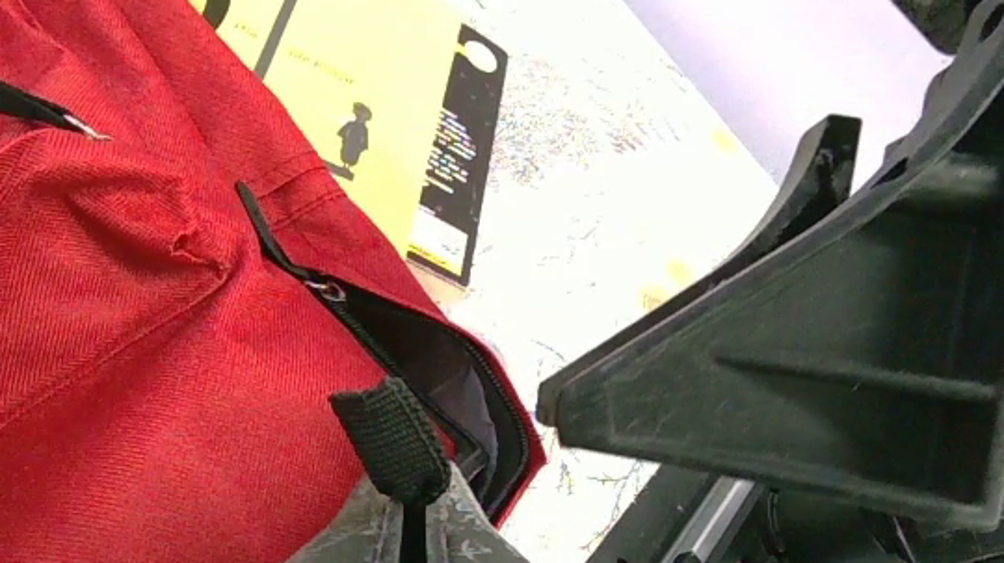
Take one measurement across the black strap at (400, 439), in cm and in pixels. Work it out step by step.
Actual span ≈ 1.1 cm
Edge pixels: (361, 460), (431, 424)
Apparent span = √((431 − 361)² + (460 − 424)²) = 79 px
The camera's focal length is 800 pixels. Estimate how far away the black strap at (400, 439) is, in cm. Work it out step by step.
Depth = focal length × actual span ÷ apparent span = 800 × 1.1 ÷ 79 = 11.1 cm
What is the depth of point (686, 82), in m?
0.649
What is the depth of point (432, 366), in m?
0.237
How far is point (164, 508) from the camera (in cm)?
21.4
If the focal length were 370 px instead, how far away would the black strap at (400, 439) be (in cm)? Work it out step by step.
Depth = focal length × actual span ÷ apparent span = 370 × 1.1 ÷ 79 = 5.2 cm
